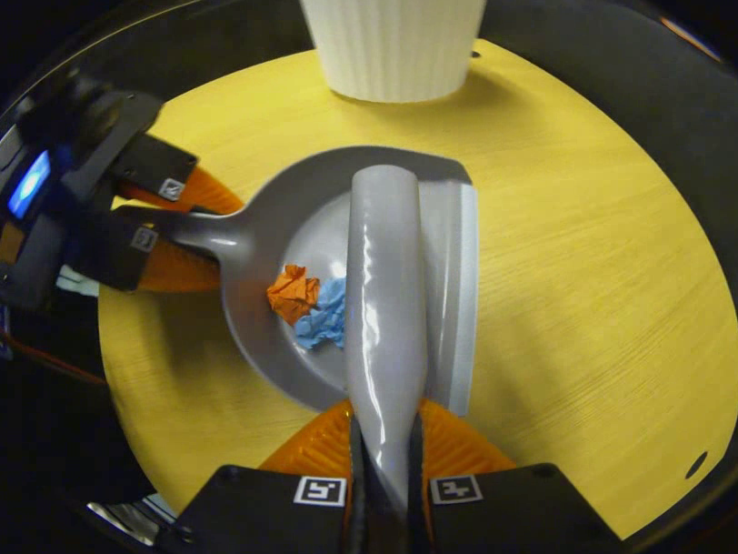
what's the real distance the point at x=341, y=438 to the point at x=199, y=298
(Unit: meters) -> 0.224 m
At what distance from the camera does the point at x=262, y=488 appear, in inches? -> 2.3 in
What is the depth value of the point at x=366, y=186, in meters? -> 0.146 m
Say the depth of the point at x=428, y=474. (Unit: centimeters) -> 7.5 cm
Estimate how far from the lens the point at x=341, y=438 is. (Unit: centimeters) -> 9.8 cm
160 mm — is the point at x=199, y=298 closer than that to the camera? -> nope
